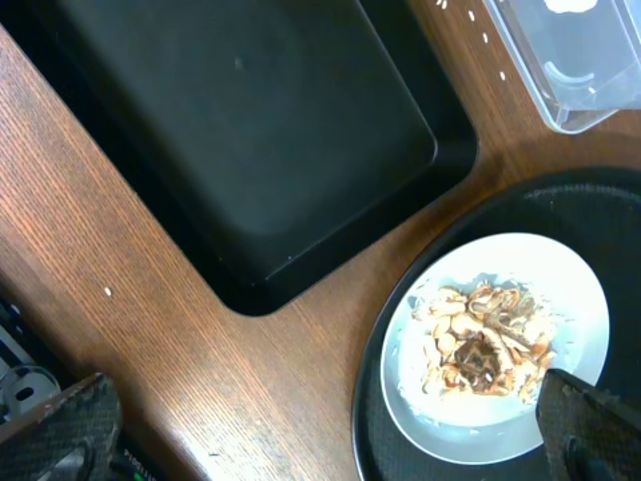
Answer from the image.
Seen from the camera, the point at (x=448, y=56) lies at a depth of 30 centimetres.
In camera coordinates, the point at (x=321, y=454) has a depth of 34 centimetres.
Of the pair the point at (x=42, y=144) and the point at (x=518, y=202), the one farther out is the point at (x=518, y=202).
